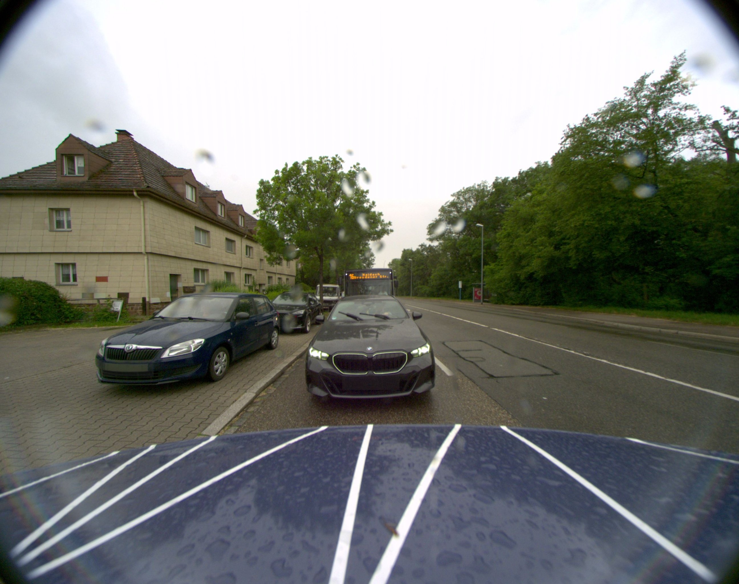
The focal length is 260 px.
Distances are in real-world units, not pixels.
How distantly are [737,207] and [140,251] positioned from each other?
27911 millimetres

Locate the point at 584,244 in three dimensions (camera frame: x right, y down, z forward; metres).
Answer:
(13.63, -3.21, 16.59)

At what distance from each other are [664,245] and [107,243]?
101 ft

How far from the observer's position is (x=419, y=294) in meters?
74.3

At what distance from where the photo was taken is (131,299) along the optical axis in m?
12.9

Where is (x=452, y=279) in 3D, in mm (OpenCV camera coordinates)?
(15545, -2848, 49324)

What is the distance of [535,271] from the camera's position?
24.9 m

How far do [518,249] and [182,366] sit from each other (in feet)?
99.4

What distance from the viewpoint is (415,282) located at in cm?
7971

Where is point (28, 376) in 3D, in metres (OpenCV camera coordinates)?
(-6.55, 1.55, 4.97)

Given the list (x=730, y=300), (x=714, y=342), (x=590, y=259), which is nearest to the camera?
(x=714, y=342)

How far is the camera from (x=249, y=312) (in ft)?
18.6

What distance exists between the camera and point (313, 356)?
3559mm

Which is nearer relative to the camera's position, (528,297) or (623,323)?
(623,323)

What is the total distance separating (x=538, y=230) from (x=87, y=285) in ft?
99.5

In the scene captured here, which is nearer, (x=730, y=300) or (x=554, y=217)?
(x=730, y=300)

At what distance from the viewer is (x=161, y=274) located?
1375 cm

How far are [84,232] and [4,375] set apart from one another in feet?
36.9

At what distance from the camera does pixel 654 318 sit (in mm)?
13673

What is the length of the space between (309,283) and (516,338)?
32.9m

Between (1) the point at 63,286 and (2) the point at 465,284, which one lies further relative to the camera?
(2) the point at 465,284

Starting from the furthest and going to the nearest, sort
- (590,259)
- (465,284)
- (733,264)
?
(465,284) → (590,259) → (733,264)

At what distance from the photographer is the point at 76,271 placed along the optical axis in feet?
42.1
